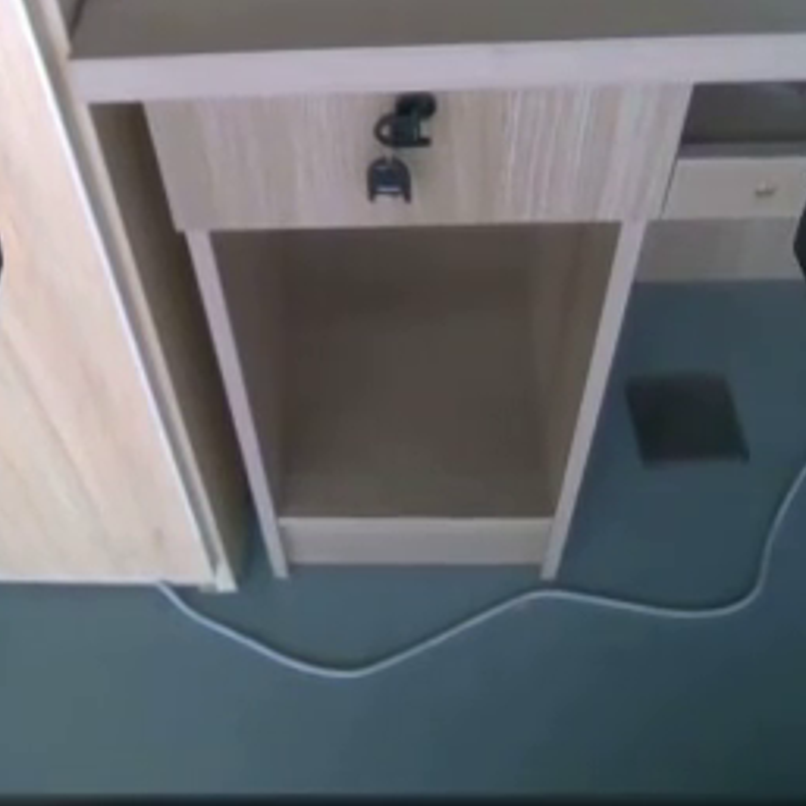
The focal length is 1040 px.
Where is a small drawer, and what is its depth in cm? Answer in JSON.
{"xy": [537, 155], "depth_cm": 56.5}
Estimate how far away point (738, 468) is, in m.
1.092
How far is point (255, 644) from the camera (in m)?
1.006
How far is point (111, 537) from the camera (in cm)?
89.1
